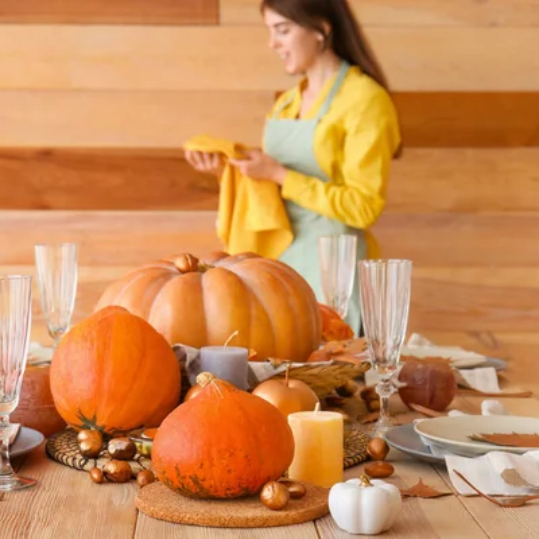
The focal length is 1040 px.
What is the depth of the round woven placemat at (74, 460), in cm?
123.2
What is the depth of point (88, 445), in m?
1.21
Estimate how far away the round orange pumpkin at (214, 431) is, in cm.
101.2
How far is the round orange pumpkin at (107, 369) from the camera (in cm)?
125.4
